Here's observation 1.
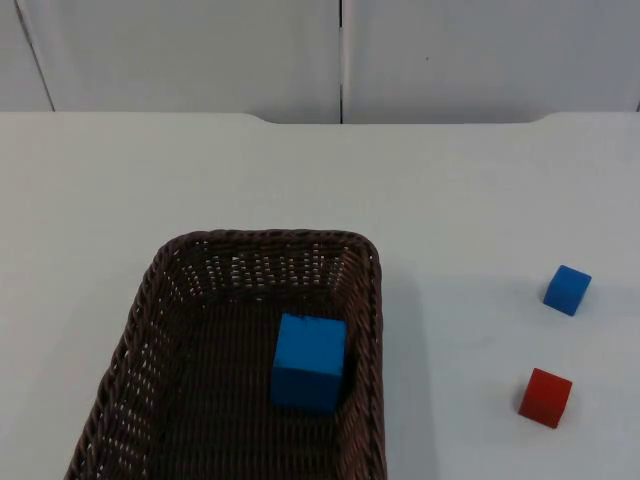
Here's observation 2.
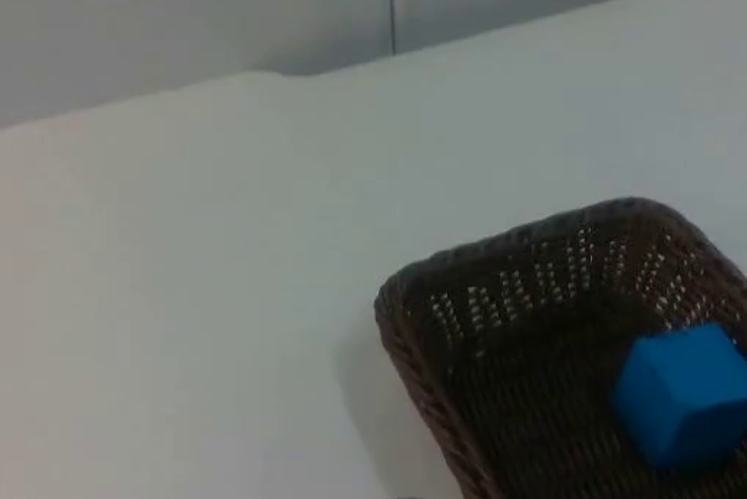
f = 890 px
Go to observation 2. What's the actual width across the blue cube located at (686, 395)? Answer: For the blue cube located at (686, 395), the width is 0.07 metres.
